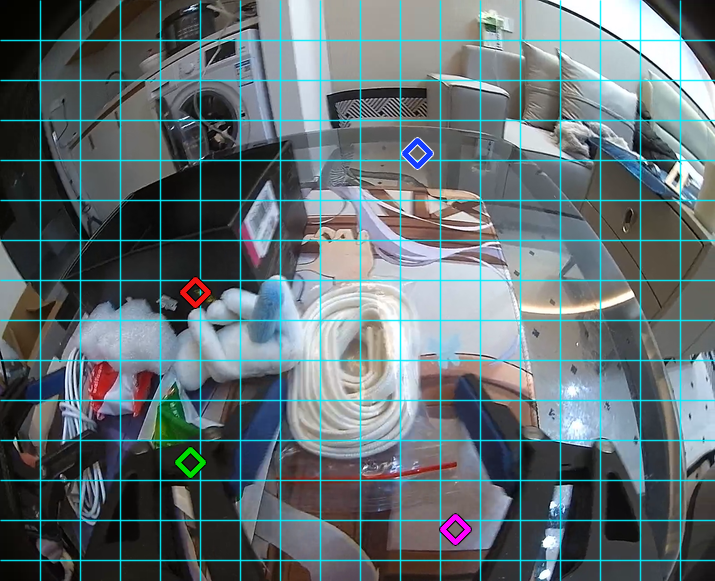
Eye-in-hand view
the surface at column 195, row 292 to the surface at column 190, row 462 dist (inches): 3.6
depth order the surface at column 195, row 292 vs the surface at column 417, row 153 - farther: surface at column 417, row 153
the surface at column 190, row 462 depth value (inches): 2.2
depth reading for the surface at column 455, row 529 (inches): 3.2
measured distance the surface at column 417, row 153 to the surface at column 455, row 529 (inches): 16.8
